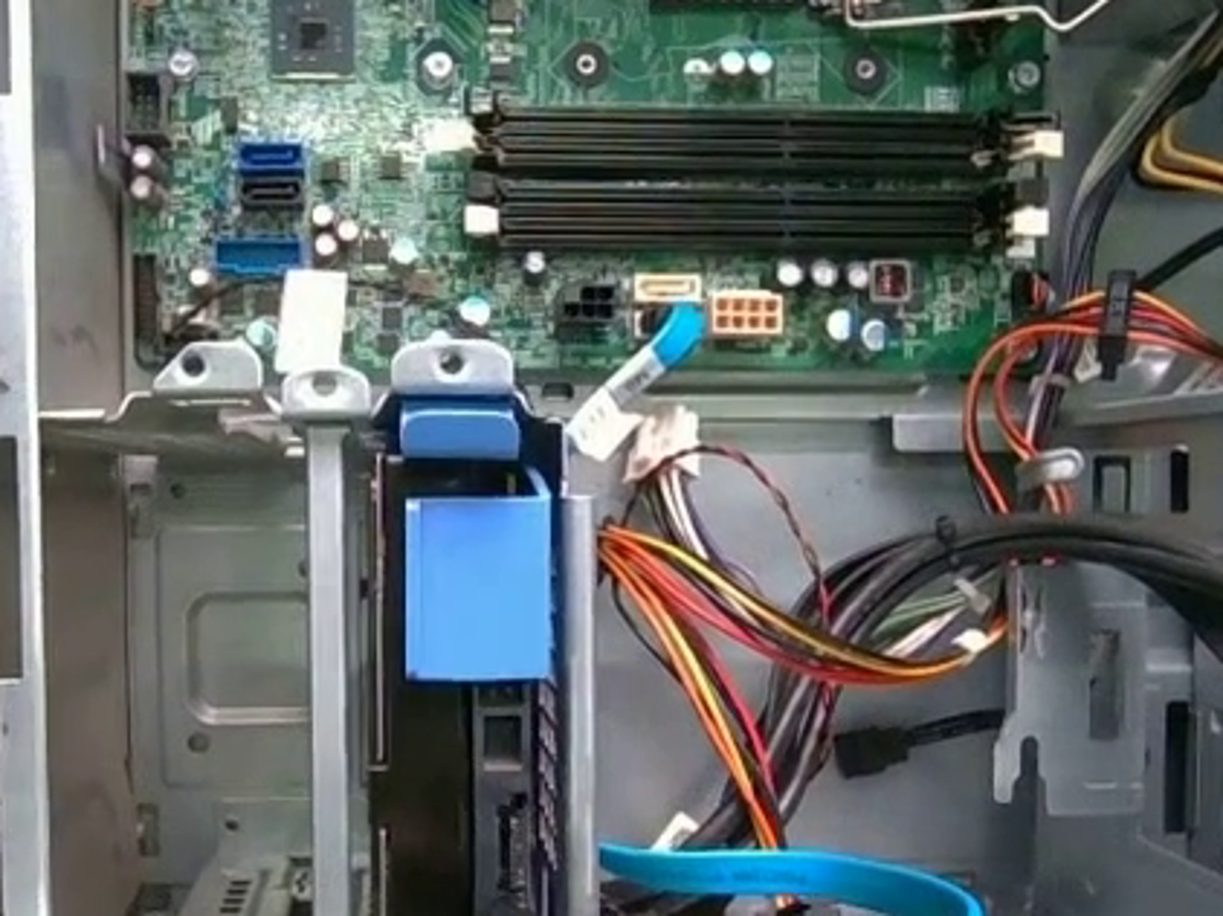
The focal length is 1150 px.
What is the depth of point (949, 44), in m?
0.306
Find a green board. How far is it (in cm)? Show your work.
Position in the image: (383, 131)
Opposite edges: (160, 101), (1041, 101)
Size in pixels = 1041 - 160 = 881 px
Actual size ≈ 23.5 cm
Depth = focal length × actual size / size in pixels = 1150 × 23.5 / 881 = 30.7 cm
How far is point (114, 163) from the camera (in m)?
0.288
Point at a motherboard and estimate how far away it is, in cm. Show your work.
Position in the image: (531, 79)
Opposite edges: (128, 101), (1044, 101)
Size in pixels = 1044 - 128 = 916 px
Actual size ≈ 24.3 cm
Depth = focal length × actual size / size in pixels = 1150 × 24.3 / 916 = 30.5 cm
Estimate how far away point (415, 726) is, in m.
0.168
